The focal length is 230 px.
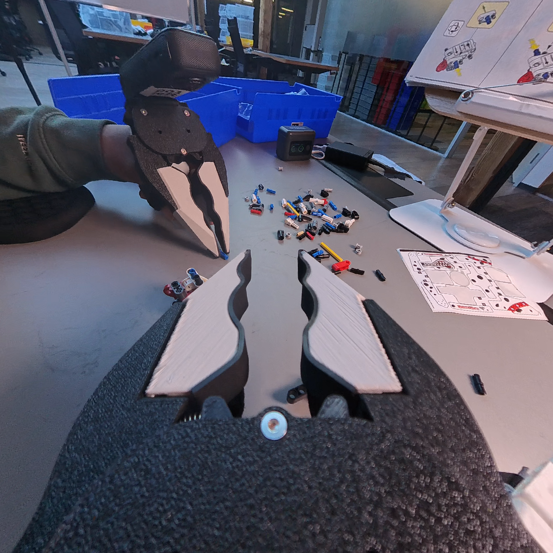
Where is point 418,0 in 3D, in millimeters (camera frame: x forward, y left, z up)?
(3344, -2049, 3975)

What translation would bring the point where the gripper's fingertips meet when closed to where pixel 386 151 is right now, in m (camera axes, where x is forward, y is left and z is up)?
(3.045, -1.522, 1.706)

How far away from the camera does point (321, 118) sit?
0.644m

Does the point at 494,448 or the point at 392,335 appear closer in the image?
the point at 392,335

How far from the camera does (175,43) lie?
158 millimetres

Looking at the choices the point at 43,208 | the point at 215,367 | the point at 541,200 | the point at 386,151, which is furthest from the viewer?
the point at 386,151

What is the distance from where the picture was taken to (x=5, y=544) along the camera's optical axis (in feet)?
0.359

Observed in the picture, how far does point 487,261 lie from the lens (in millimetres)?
316

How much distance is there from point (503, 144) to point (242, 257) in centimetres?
267.3

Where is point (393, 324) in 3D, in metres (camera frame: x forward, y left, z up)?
(0.084, -0.042, -0.017)

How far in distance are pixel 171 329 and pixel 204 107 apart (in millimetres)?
469

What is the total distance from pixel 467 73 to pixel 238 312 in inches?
15.79

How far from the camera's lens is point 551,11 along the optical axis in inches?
9.31

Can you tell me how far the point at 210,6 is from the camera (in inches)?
174.37

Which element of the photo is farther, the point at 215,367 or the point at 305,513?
the point at 215,367

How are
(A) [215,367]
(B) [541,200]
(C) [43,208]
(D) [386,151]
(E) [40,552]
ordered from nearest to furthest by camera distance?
1. (E) [40,552]
2. (A) [215,367]
3. (C) [43,208]
4. (B) [541,200]
5. (D) [386,151]

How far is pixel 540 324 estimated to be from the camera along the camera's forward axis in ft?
0.825

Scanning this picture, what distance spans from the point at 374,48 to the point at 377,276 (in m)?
5.685

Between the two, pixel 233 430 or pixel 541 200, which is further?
pixel 541 200

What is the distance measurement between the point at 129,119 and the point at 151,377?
0.810 feet

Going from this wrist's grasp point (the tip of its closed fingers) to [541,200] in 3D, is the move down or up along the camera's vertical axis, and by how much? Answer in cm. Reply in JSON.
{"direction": "up", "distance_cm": 81.2}

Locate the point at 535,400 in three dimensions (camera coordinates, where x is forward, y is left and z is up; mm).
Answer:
(190, -212, -102)

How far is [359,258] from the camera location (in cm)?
29.8

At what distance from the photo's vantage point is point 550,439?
170mm

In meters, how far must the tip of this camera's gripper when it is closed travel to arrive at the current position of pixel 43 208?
0.304

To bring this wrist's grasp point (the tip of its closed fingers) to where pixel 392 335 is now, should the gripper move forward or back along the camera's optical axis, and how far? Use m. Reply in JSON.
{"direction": "back", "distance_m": 0.073}

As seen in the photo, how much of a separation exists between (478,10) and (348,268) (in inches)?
13.48
